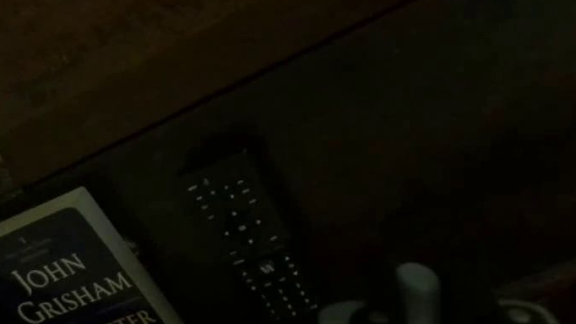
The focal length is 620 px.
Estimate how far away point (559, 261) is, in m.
0.447
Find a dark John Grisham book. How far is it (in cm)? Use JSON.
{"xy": [51, 260], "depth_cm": 43.6}
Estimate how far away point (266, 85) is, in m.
0.395
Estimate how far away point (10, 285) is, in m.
0.450
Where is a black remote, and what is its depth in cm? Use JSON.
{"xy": [224, 188], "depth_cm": 40.4}
